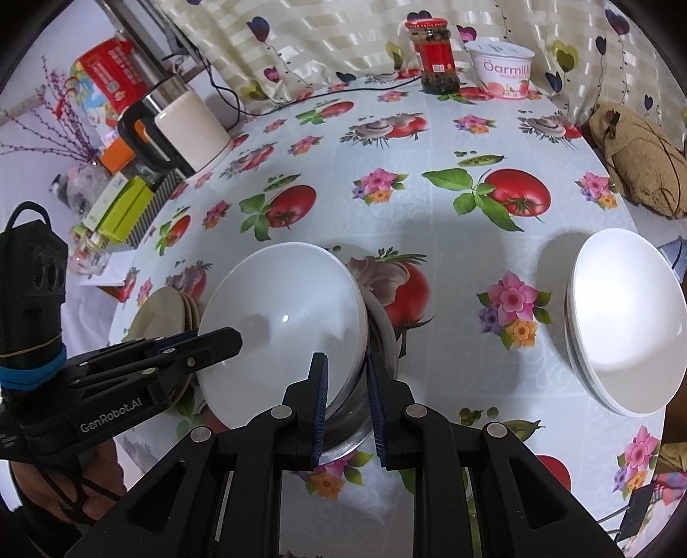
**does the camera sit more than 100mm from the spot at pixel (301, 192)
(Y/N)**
Y

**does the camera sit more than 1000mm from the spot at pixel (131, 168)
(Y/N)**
N

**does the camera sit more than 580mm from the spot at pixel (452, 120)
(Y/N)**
N

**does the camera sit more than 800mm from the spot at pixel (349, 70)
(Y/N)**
N

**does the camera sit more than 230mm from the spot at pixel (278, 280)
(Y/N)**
N

